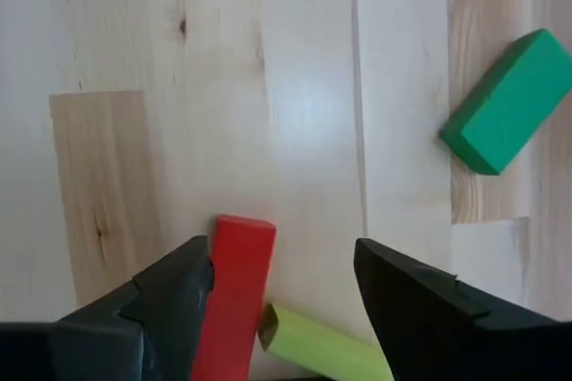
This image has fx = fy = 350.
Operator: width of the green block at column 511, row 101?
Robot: 3 centimetres
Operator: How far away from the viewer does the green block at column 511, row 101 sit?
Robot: 15 centimetres
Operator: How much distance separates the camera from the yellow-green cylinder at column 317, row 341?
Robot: 14 centimetres
